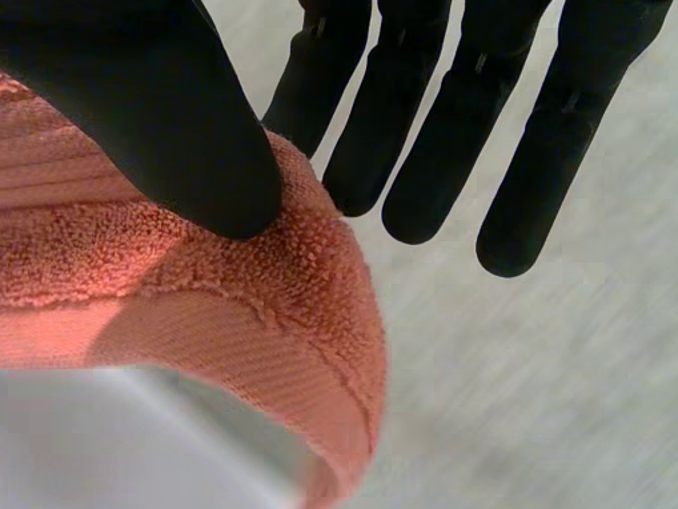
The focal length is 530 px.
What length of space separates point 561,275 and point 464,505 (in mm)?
248

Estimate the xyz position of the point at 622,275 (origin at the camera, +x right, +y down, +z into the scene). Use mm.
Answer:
(259, 19, 473)

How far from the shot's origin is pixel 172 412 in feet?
2.005

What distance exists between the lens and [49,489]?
43.0 cm

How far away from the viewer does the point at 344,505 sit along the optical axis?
0.562 m

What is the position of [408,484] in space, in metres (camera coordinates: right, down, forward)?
(0.072, 0.238, 0.539)

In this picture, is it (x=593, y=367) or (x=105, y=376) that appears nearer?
(x=593, y=367)

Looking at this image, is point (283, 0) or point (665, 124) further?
point (283, 0)

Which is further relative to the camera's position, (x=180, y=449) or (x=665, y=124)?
(x=180, y=449)

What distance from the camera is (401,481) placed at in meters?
0.542

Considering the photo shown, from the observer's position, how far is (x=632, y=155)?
47.2 centimetres

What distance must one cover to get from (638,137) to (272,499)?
1.662ft

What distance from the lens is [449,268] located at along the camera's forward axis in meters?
0.528

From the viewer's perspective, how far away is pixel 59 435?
49.2 centimetres

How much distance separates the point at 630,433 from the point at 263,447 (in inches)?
14.94

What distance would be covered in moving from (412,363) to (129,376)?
34.2cm

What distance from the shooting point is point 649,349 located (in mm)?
465
